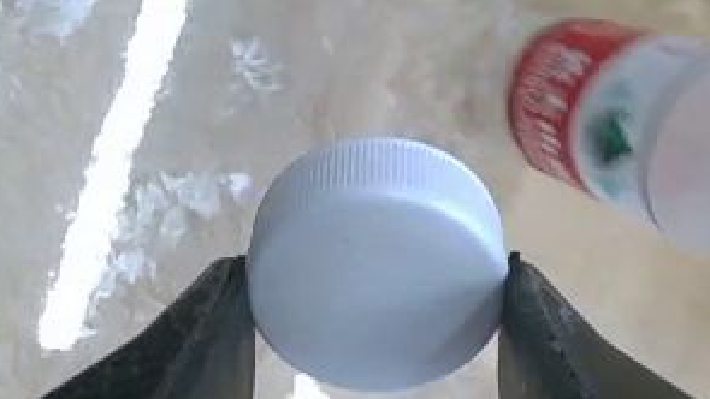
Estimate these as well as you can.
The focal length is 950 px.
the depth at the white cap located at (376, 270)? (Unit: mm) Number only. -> 135
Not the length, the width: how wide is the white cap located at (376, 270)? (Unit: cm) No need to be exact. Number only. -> 4
